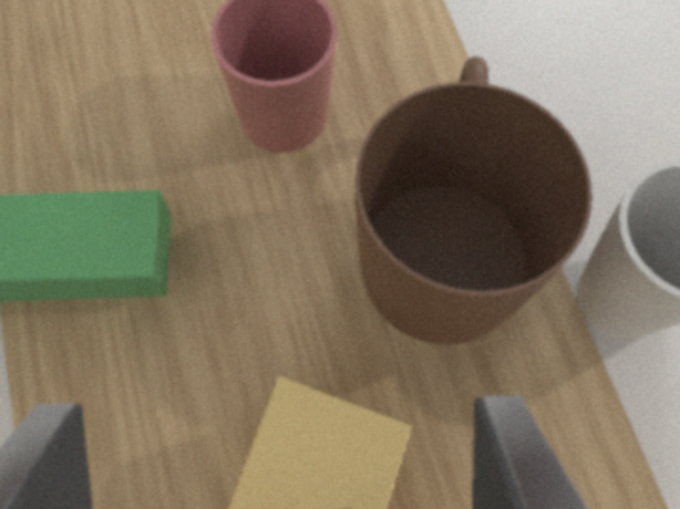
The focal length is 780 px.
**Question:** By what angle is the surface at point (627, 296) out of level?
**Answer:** 85 deg

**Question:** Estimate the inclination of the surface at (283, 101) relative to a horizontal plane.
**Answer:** 86 deg

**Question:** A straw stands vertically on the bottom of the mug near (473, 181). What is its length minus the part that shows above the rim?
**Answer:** 8.7cm

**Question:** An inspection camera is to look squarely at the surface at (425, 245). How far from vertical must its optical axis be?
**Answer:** 0 deg

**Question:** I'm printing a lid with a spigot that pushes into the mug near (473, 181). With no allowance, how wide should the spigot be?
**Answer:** 8.6cm

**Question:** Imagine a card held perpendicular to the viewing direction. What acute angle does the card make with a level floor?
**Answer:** 20 deg

